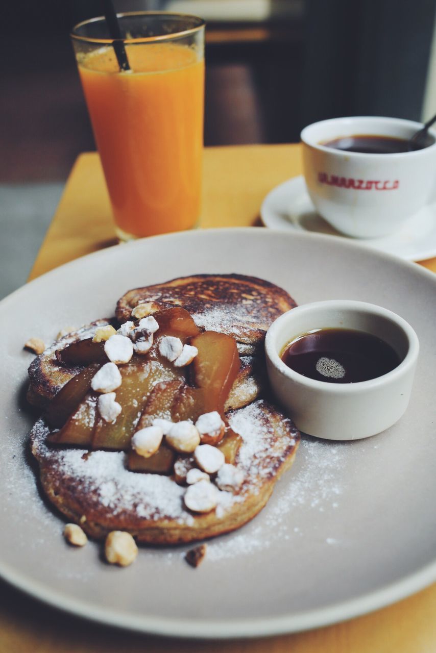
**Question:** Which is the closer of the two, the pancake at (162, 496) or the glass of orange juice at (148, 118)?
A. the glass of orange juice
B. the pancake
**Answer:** B

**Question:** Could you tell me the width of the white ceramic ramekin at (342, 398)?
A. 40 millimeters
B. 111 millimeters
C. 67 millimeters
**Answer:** C

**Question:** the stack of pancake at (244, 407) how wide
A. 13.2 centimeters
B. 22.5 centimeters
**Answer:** A

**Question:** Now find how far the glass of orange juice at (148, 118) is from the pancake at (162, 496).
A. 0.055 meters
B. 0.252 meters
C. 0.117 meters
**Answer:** B

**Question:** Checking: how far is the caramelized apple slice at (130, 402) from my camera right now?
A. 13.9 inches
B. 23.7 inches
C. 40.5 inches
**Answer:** A

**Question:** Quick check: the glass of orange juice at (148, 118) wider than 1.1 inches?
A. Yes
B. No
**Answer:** A

